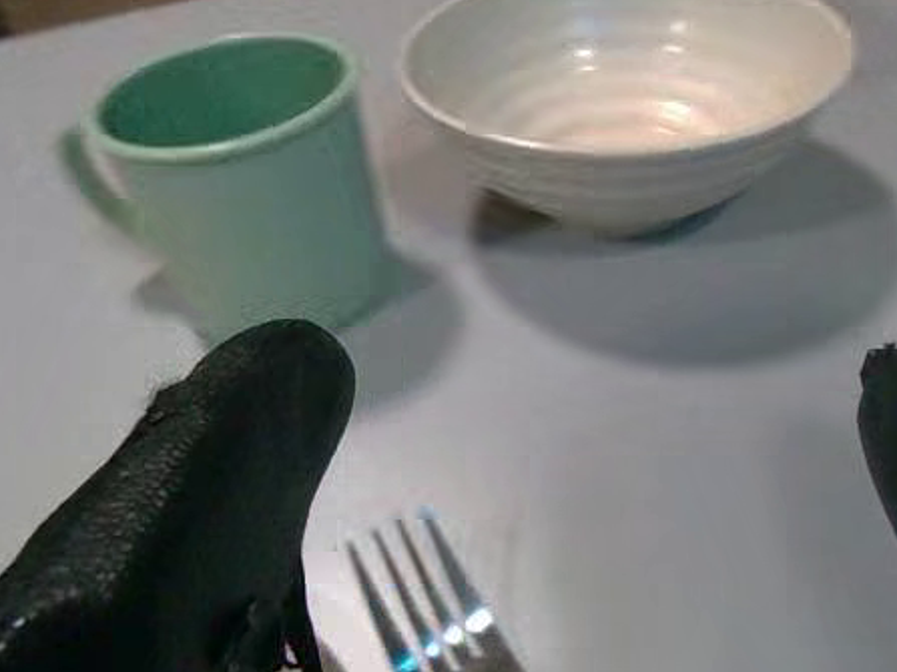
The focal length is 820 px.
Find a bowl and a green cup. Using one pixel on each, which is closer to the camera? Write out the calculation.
Bowl: pixel (617, 95), depth ≈ 36.0 cm
Green cup: pixel (285, 235), depth ≈ 24.9 cm
Compare the depths: 24.9 < 36.0
Closer to the camera: green cup
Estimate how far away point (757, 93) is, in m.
0.325
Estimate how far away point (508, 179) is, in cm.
27.1
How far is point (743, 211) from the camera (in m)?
0.312
